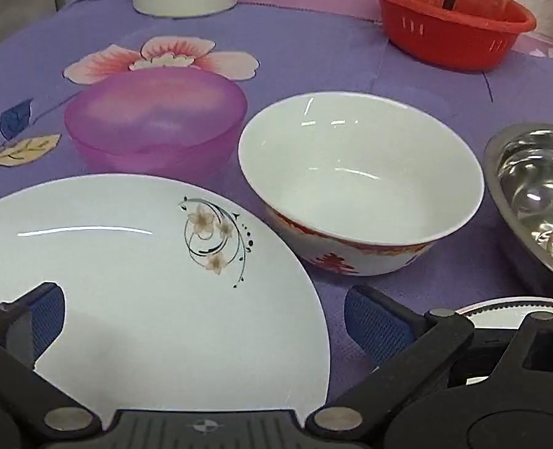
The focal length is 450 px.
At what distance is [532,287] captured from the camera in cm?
19.3

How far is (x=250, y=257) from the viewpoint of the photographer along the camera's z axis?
0.616ft

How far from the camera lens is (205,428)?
57 mm

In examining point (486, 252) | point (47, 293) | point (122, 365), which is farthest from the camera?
point (486, 252)

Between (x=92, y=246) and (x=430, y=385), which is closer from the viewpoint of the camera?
(x=430, y=385)

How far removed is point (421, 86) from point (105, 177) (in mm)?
280

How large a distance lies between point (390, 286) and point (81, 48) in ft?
1.188

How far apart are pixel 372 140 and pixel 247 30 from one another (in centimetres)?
26.2

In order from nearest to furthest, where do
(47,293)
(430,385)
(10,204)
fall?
(430,385) → (47,293) → (10,204)

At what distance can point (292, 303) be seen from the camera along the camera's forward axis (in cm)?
17.0

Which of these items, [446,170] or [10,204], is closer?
[10,204]

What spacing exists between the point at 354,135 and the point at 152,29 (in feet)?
0.965

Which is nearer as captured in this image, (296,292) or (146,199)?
(296,292)

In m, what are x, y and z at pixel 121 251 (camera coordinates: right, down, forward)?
(-0.069, 0.013, 0.200)

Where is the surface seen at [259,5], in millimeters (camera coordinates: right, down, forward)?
(-15, -261, 509)

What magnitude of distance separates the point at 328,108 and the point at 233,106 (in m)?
0.052

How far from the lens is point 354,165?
0.246m

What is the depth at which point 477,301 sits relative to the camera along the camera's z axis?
0.688 feet

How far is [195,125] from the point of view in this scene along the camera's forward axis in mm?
275

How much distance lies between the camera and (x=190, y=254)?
0.645ft

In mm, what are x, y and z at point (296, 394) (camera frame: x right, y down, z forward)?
(7, 53, 136)

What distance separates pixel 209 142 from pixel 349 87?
0.183m

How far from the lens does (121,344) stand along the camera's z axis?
17.6cm
